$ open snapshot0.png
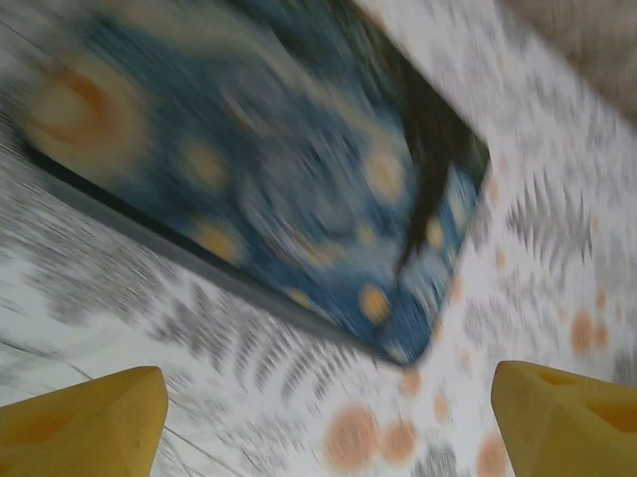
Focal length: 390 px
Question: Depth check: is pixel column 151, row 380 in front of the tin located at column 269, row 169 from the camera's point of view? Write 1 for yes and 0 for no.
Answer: 1

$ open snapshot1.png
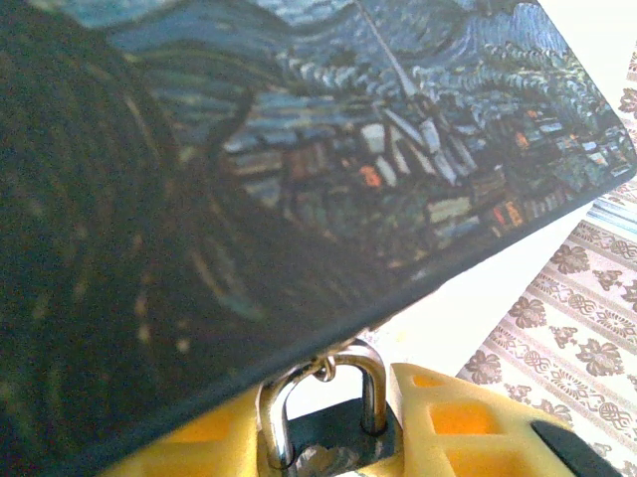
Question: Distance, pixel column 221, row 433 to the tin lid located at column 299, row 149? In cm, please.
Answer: 5.0 cm.

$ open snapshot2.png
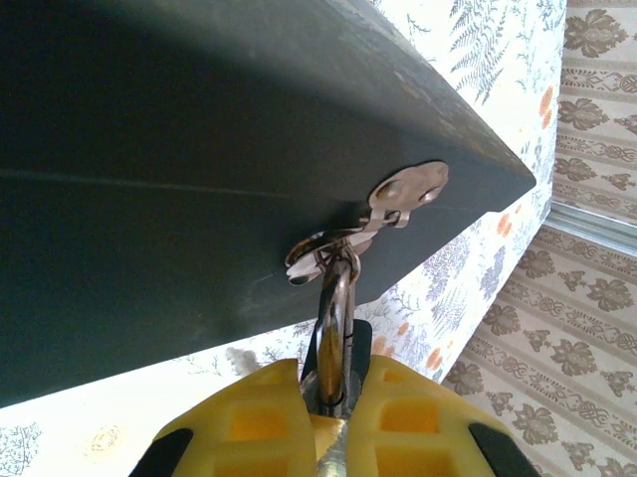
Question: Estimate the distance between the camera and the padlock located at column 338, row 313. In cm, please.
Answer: 8.0 cm.

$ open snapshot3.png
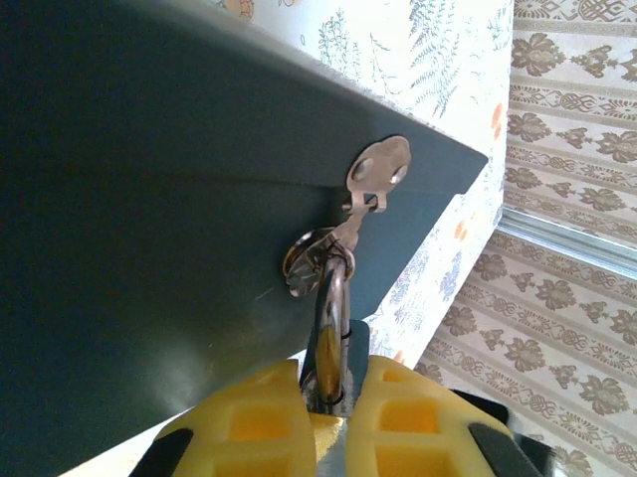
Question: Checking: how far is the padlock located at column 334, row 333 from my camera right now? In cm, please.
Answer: 7.8 cm.

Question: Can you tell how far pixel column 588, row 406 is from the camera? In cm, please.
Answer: 67.4 cm.

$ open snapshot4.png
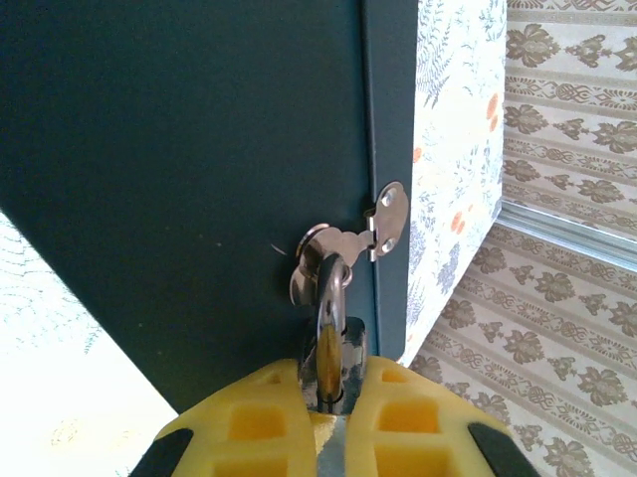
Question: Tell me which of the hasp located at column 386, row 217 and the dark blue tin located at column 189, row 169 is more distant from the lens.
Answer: The hasp.

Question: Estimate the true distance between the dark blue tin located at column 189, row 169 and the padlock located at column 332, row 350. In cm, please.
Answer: 4.5 cm.

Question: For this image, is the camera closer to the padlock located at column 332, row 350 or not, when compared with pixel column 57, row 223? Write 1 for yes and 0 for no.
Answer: 0

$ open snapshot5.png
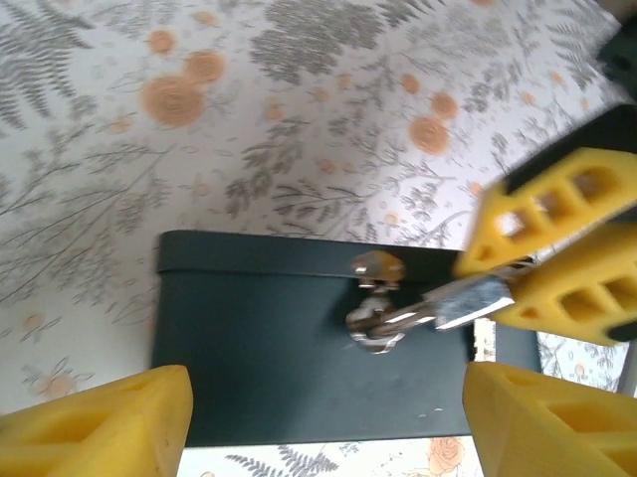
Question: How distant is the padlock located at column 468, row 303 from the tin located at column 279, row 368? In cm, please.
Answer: 6.9 cm.

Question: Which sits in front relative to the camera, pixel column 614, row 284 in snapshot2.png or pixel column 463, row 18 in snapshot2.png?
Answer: Pixel column 463, row 18 in snapshot2.png.

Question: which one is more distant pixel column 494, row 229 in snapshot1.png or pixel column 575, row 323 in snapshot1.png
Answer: Pixel column 575, row 323 in snapshot1.png.

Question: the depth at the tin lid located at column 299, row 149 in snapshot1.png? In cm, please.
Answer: 7.2 cm.

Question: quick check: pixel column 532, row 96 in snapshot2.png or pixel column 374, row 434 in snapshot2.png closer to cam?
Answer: Pixel column 374, row 434 in snapshot2.png.

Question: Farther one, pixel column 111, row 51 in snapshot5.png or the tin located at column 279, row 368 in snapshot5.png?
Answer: Pixel column 111, row 51 in snapshot5.png.

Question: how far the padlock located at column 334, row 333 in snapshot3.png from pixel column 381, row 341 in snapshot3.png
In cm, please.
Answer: 49.5 cm.

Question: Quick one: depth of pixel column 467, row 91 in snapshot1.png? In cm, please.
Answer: 8.1 cm.

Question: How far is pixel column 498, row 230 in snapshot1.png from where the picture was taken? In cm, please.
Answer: 7.5 cm.

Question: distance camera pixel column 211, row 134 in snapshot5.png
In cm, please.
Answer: 29.8 cm.

